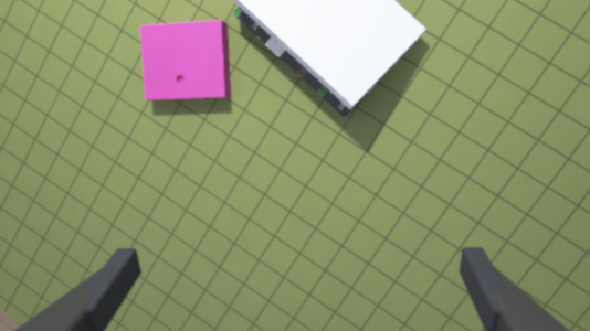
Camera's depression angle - 75 deg
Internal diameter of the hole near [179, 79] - 0.8 centimeters
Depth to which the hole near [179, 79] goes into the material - 0.4 centimeters
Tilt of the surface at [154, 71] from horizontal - 0 deg
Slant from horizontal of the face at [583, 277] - 0 deg
